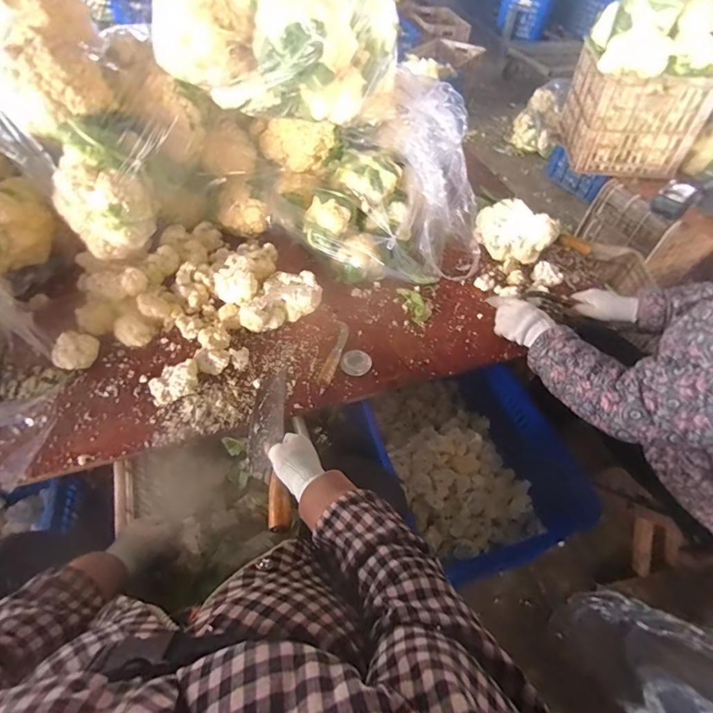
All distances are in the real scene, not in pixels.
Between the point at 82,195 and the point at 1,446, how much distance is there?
1.491ft

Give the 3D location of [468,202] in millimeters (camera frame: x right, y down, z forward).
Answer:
(289, -396, 1040)

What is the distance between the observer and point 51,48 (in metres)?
0.660

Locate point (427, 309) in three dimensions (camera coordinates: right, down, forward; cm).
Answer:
(16.7, -11.1, 95.0)

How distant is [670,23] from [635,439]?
1.400 metres

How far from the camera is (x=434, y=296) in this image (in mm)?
985

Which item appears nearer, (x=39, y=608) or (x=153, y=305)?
(x=39, y=608)

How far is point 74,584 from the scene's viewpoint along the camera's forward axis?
0.448m

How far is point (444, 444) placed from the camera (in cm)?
90.7

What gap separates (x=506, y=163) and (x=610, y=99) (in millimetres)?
1083

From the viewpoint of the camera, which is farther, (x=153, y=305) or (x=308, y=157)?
(x=308, y=157)

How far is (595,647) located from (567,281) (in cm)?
84.1

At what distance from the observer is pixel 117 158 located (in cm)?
69.5

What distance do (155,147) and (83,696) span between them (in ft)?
2.704

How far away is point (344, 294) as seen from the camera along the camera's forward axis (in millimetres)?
980

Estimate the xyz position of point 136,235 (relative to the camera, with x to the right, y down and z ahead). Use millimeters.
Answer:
(-413, -228, 758)

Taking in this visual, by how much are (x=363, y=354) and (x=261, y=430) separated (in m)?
0.271

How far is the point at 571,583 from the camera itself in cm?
97.1

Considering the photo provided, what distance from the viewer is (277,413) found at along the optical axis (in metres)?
0.658

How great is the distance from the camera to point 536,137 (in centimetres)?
238.9

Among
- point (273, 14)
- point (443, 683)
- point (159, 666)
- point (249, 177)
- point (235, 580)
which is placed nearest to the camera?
point (443, 683)

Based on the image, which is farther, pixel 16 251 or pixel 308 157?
pixel 308 157

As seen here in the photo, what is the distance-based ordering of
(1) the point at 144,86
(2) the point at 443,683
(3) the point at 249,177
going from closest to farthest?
(2) the point at 443,683, (1) the point at 144,86, (3) the point at 249,177
